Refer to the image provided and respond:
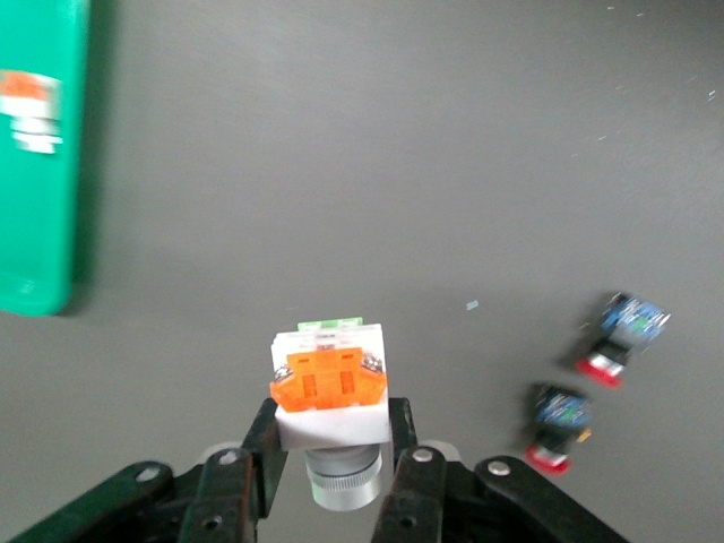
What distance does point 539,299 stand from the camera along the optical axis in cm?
39.4

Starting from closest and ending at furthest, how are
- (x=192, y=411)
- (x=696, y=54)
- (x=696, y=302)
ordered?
(x=696, y=54), (x=696, y=302), (x=192, y=411)

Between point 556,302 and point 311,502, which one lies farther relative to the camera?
point 311,502

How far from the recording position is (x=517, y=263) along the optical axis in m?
0.39

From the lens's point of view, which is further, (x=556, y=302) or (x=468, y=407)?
(x=468, y=407)

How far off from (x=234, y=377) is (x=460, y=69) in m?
0.35

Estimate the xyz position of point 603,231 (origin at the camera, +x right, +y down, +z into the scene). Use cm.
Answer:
(20.4, -3.9, 37.4)

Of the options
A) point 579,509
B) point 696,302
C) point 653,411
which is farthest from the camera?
point 653,411

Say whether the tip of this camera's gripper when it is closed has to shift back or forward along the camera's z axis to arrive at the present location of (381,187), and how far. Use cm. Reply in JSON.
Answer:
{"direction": "forward", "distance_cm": 21.9}

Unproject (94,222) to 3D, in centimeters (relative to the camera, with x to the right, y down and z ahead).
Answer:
(-25.9, -5.2, 41.6)

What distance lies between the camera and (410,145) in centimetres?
37.2

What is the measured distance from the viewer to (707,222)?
1.191 feet

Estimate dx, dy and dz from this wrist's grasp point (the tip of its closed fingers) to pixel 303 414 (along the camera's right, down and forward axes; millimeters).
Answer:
(-9, -18, -25)

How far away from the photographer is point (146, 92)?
0.38 metres

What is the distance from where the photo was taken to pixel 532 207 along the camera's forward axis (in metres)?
0.38

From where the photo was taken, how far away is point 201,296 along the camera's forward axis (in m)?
0.42

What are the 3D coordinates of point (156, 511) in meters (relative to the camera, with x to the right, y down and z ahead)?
(-0.050, 0.056, 0.103)

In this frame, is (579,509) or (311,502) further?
(311,502)

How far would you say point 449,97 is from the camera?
1.179 ft

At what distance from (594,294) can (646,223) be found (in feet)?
0.24

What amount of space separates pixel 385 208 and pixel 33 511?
1.788 ft

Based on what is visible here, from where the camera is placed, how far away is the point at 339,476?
147mm

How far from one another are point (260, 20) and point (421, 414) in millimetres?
383

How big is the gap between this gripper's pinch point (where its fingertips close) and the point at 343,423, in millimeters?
29

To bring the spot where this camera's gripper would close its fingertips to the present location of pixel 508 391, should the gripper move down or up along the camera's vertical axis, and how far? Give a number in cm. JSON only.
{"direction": "down", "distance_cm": 4.9}

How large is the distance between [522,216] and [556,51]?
13.2cm

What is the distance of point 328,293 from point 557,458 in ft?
0.85
